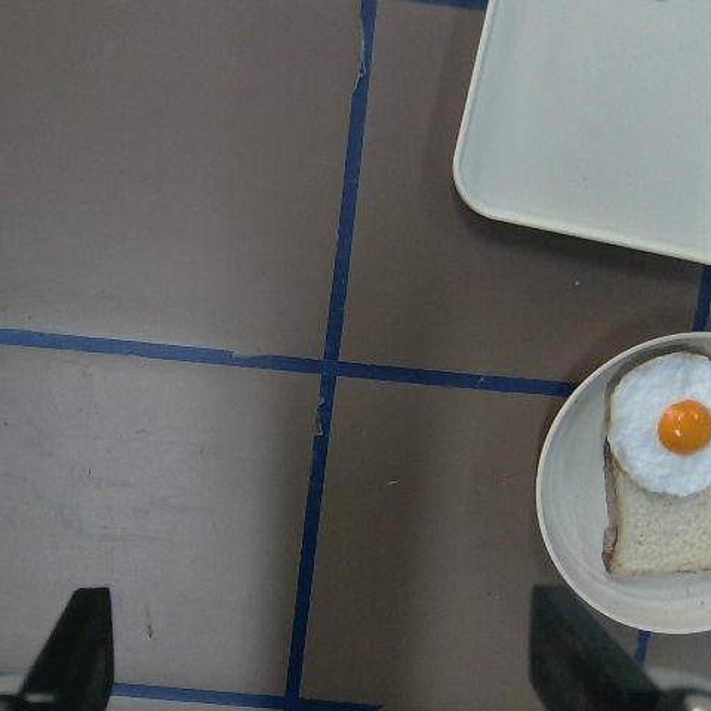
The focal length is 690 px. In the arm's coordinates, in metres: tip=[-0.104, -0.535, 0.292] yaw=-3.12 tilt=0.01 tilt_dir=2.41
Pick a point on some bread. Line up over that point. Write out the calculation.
Bread: at (658, 532)
Spot straight below the gripper: (277, 394)
Error right in the image ≈ 0.249 m
Error up in the image ≈ -0.091 m
Image right, in the arm's axes = (cos(yaw), sin(yaw)) = (cos(-3.12), sin(-3.12)) = (-1.000, -0.022)
Image up, in the arm's axes = (-sin(yaw), cos(yaw)) = (0.022, -1.000)
Move = error right * image right + error up * image up = 0.249 * (-1.000, -0.022) + (-0.091) * (0.022, -1.000) = (-0.251, 0.086) m
New position = tip + move = (-0.104, -0.535) + (-0.251, 0.086) = (-0.355, -0.449) m
Length of the move = sqrt((-0.251)^2 + 0.086^2) = 0.265 m
Lined up already (within 0.02 m)? 0.265 >= 0.02, so no
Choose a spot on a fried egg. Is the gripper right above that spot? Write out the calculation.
Fried egg: at (670, 406)
Spot straight below the gripper: (277, 394)
Error right in the image ≈ 0.245 m
Error up in the image ≈ -0.005 m
Image right, in the arm's axes = (cos(yaw), sin(yaw)) = (cos(-3.12), sin(-3.12)) = (-1.000, -0.022)
Image up, in the arm's axes = (-sin(yaw), cos(yaw)) = (0.022, -1.000)
Move = error right * image right + error up * image up = 0.245 * (-1.000, -0.022) + (-0.005) * (0.022, -1.000) = (-0.245, 0.000) m
New position = tip + move = (-0.104, -0.535) + (-0.245, 0.000) = (-0.349, -0.535) m
Length of the move = sqrt((-0.245)^2 + 0.000^2) = 0.245 m
Lined up (within 0.02 m)? 0.245 >= 0.02, so no
